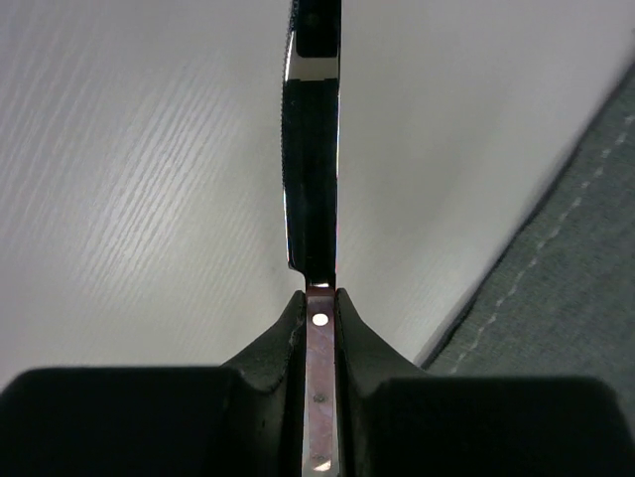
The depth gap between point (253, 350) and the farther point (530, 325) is 20 centimetres.
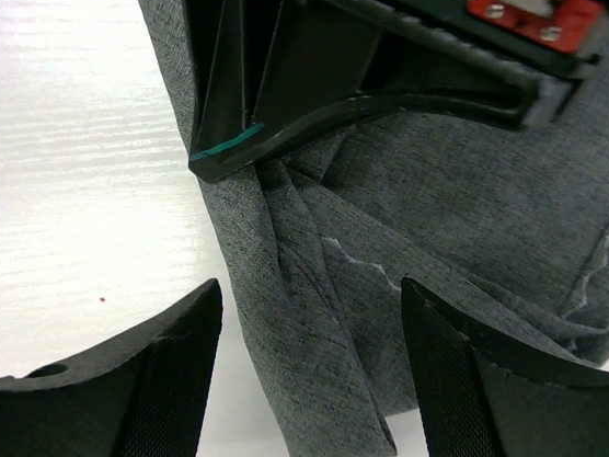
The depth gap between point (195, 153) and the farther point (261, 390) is 4 centimetres.
